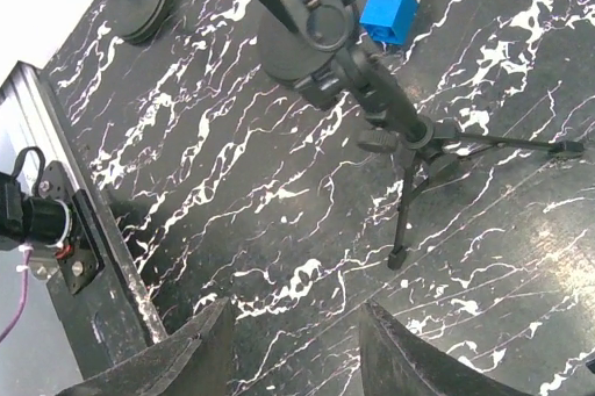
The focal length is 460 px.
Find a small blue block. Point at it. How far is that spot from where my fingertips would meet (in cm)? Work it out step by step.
Where the fingertips would meet: at (294, 310), depth ≈ 14.9 cm
Small blue block: at (389, 9), depth ≈ 38.2 cm
Ahead = object depth - fingertip depth = 38.2 - 14.9 = 23.3 cm
Right of the fingertips ≈ 7.8 cm
Down from the fingertips ≈ -22.2 cm
Straight-line distance = √(ahead² + right² + down²) = √(23.3² + 7.8² + (-22.2)²) = 33.1 cm
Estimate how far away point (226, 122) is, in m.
0.503
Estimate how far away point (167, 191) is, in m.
0.538
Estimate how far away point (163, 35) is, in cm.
56.9
